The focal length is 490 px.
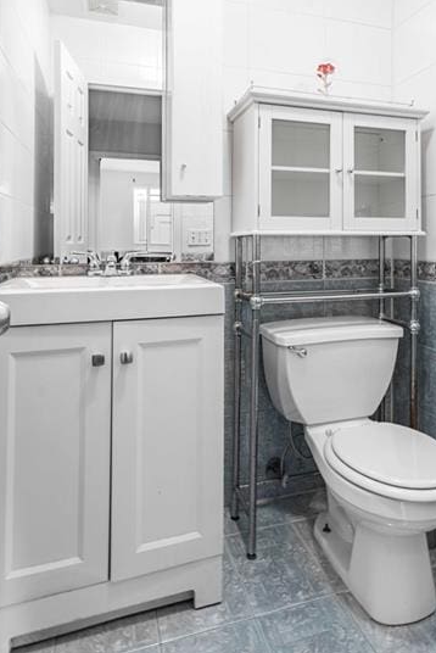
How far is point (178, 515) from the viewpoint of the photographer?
52.6 inches

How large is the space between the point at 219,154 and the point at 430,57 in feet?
2.94

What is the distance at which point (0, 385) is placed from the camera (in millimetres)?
1173

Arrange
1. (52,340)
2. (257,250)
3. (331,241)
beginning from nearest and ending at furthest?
1. (52,340)
2. (257,250)
3. (331,241)

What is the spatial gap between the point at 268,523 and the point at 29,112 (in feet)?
5.37

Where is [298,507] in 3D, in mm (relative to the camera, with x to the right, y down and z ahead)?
(318, 710, 1911)

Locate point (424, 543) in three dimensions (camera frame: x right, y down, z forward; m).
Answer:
(0.57, 0.60, 1.33)

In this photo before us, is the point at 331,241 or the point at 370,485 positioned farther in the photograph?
the point at 331,241

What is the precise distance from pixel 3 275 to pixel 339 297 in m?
1.14

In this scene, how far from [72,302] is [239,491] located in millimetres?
1043

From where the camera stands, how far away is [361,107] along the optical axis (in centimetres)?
167

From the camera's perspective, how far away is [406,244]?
1954 millimetres

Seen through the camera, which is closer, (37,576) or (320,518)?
(37,576)

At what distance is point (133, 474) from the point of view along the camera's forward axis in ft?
4.22

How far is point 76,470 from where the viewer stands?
1246 millimetres

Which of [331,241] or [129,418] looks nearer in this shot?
[129,418]

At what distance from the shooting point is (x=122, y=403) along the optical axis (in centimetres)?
127

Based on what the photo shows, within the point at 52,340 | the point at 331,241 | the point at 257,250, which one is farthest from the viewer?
the point at 331,241

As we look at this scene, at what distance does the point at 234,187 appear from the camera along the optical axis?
5.99 feet

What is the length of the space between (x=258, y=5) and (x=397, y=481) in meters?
1.73

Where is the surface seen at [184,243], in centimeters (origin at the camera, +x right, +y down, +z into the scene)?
(-12, -30, 179)

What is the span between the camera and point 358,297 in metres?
1.75

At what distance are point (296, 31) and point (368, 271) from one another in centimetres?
97
